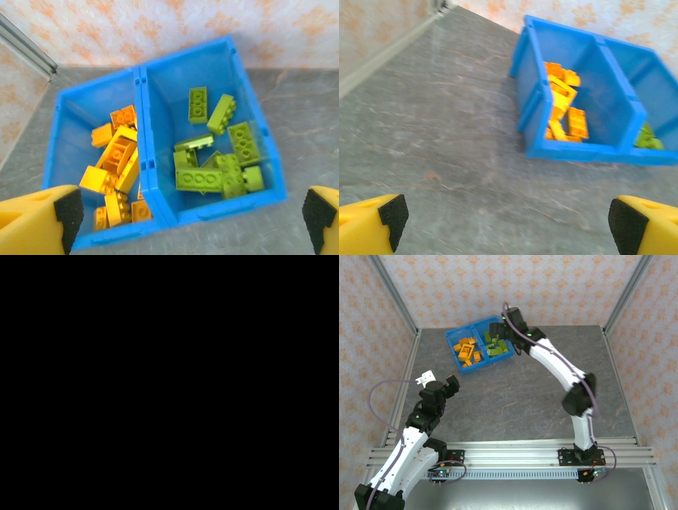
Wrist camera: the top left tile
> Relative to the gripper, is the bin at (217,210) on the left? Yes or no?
No
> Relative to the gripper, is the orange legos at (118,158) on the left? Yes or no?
Yes
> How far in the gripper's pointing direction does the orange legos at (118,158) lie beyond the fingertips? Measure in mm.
Around 242 millimetres to go.
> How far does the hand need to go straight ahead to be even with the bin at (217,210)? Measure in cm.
Roughly 14.1 centimetres ahead of the tips.
